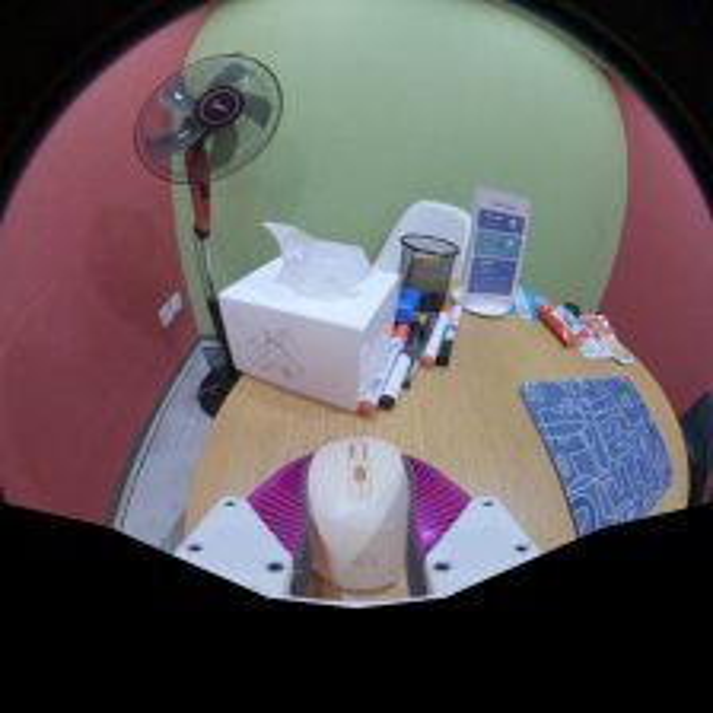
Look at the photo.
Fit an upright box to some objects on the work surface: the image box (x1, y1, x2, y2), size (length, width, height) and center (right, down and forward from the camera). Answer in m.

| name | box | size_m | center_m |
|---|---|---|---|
| marker pen | [379, 321, 417, 411] | [0.127, 0.017, 0.017] | [0.050, 0.009, 0.299] |

